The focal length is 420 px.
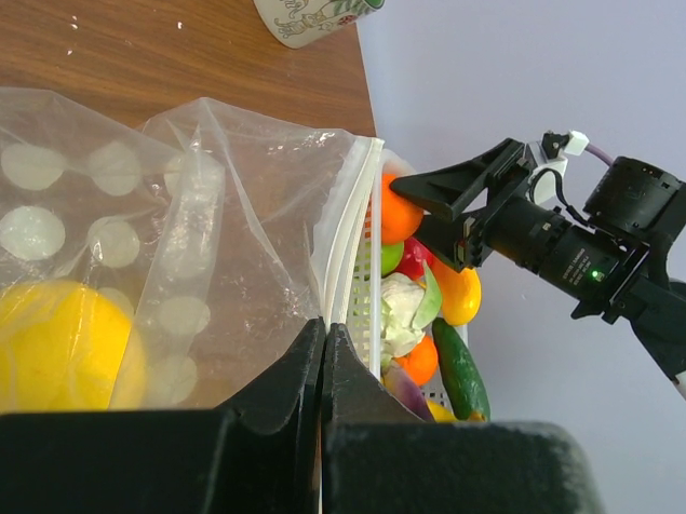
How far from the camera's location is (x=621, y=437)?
1.926 ft

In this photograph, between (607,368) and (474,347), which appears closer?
(607,368)

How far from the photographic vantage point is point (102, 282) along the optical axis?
23.9 centimetres

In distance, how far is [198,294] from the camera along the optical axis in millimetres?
252

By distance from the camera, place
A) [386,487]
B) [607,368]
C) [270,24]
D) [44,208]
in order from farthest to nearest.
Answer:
[607,368] → [270,24] → [44,208] → [386,487]

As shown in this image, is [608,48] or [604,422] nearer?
[608,48]

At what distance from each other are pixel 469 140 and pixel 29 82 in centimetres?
55.1

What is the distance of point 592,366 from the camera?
59.6 centimetres

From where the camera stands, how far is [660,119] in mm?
520

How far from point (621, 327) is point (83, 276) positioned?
0.635 m

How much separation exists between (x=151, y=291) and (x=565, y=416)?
24.77 inches

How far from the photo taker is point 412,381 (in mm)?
489

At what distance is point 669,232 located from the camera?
311 millimetres

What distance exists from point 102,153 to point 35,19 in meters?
0.089

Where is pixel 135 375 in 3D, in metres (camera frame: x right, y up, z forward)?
(-0.110, -0.062, 0.222)

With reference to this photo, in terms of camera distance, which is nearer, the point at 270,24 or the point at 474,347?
the point at 270,24

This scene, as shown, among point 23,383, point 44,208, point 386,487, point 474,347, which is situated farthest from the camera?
point 474,347

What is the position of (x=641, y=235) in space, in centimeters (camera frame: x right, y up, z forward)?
(22.8, 1.6, 31.5)

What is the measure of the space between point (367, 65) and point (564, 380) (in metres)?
0.584

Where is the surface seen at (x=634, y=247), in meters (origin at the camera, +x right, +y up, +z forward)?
(0.227, 0.007, 0.320)

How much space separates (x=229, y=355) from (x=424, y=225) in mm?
282

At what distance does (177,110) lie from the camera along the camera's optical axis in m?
0.337

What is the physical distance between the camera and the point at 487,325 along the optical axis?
668mm
